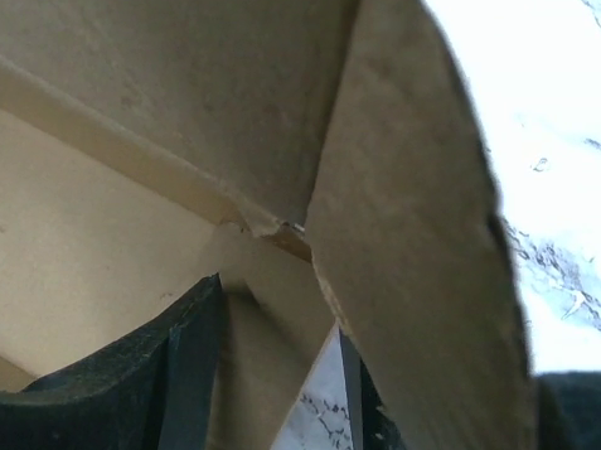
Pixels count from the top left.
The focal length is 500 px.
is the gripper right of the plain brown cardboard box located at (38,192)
yes
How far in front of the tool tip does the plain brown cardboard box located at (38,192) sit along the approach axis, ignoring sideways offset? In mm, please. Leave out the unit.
66
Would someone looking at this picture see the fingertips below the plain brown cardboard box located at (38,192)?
yes
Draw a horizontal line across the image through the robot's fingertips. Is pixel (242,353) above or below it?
below
